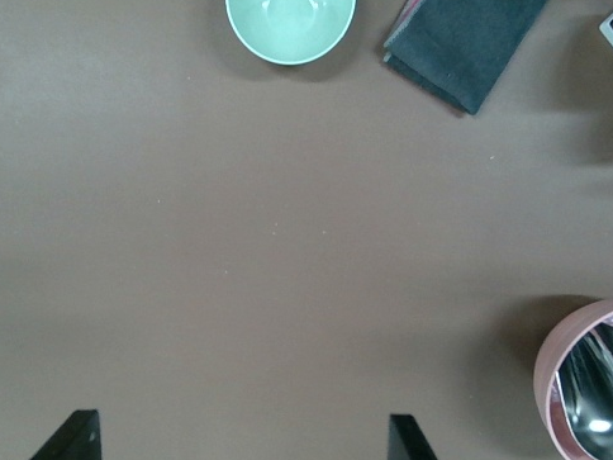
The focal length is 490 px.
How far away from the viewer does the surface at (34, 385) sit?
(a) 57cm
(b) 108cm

(a)

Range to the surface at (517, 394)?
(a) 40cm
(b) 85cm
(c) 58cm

(c)

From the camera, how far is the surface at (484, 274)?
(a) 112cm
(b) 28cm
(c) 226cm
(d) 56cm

(d)

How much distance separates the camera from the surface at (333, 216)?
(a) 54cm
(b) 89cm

(a)

